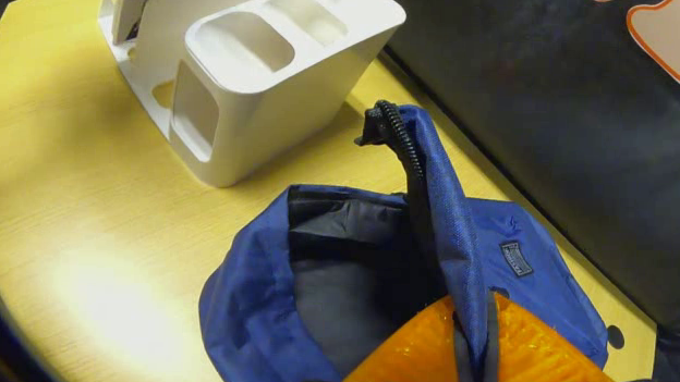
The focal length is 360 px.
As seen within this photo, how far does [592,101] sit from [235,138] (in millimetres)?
424

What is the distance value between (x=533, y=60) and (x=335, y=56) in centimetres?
29.2

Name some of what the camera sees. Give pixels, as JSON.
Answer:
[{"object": "blue fabric schoolbag", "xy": [263, 288]}, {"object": "yellow wooden tabletop", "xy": [76, 202]}]

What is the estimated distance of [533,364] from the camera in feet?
0.26

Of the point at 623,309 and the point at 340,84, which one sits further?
the point at 623,309

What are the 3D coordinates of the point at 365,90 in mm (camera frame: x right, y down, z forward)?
(35, -180, 541)

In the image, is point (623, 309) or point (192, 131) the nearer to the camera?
point (192, 131)

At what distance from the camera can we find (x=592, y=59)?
1.047ft

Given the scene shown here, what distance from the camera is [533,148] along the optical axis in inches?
18.13

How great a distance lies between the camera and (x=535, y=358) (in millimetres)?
81

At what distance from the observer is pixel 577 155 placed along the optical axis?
40.9cm

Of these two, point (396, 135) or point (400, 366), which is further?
point (396, 135)

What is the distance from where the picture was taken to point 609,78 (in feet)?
1.03

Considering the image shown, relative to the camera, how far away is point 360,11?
35.2 centimetres

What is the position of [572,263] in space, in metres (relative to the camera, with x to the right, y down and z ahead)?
(0.379, 0.158, 0.488)

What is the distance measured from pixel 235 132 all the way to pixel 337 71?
0.12 m

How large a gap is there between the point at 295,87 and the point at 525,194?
1.460ft

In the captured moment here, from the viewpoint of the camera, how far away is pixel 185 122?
299 millimetres
